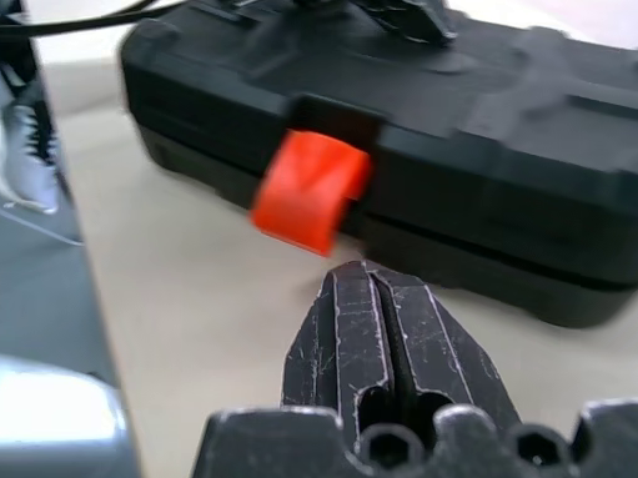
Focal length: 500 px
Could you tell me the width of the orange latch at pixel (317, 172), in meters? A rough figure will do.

I'd say 0.03 meters.

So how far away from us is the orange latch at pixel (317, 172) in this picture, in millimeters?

Somewhere near 160 millimeters.

